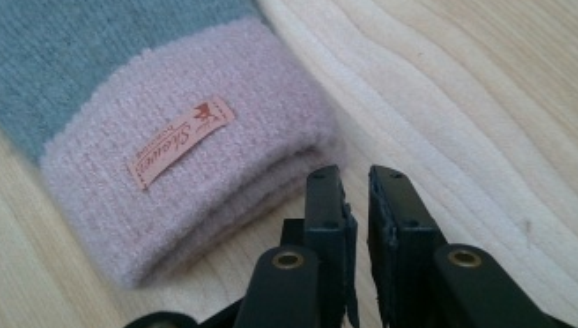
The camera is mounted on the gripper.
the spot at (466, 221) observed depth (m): 0.131
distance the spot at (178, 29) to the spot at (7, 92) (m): 0.067
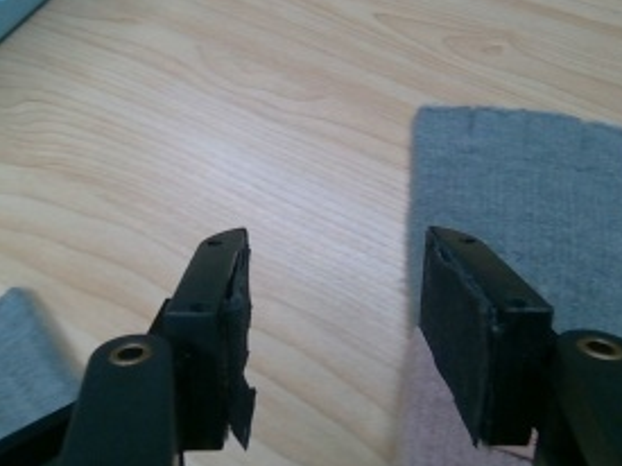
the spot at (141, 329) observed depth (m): 0.184
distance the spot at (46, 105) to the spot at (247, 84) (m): 0.104
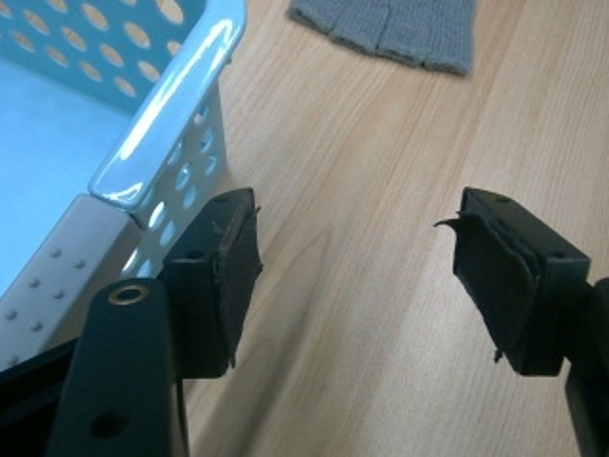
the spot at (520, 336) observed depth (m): 0.076
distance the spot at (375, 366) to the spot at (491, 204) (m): 0.084
